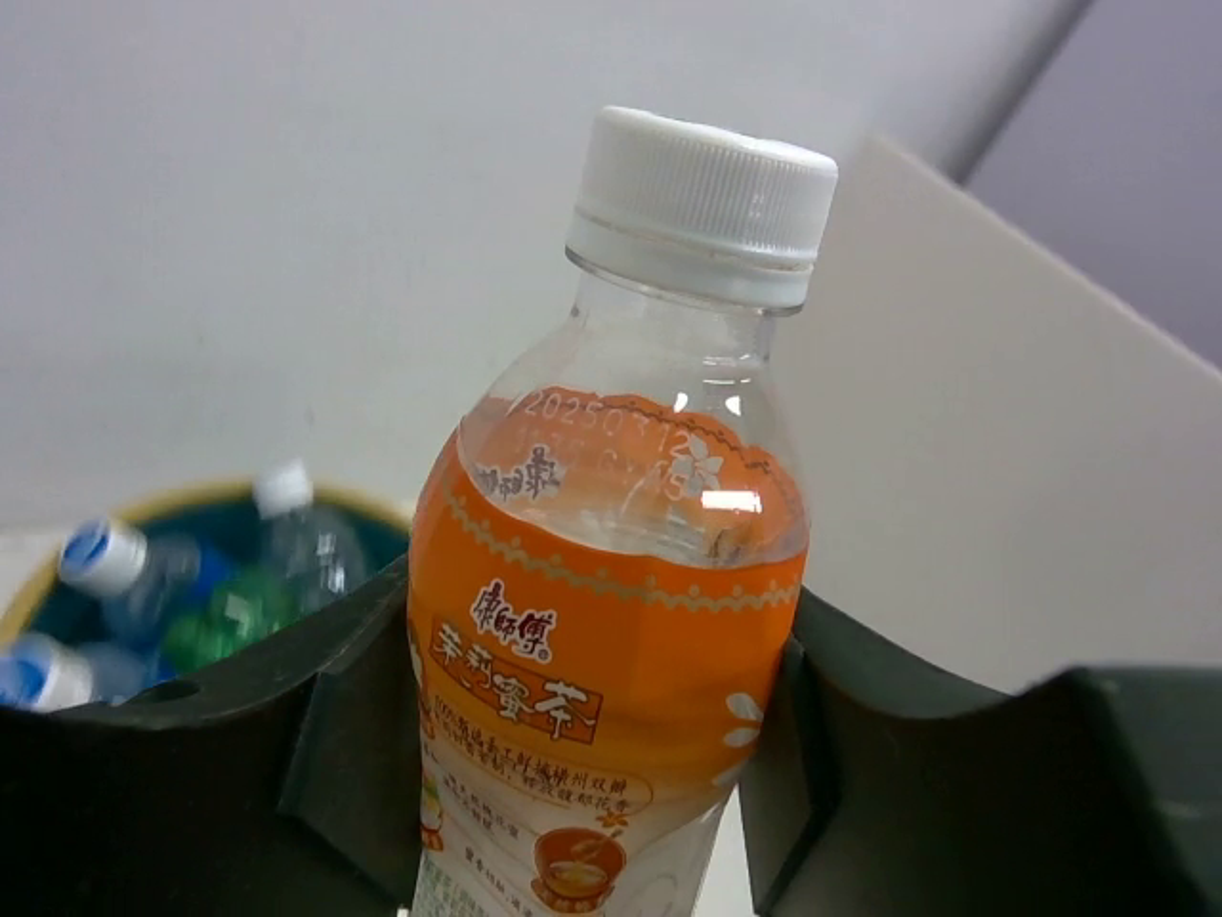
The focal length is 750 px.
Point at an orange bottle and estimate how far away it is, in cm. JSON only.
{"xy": [611, 631], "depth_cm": 8.2}
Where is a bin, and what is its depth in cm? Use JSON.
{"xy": [58, 623], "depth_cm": 35.8}
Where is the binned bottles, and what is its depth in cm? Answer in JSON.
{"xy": [104, 558], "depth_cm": 35.9}
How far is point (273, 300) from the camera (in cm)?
59.8
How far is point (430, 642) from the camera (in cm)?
9.3
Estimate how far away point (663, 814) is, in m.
0.10
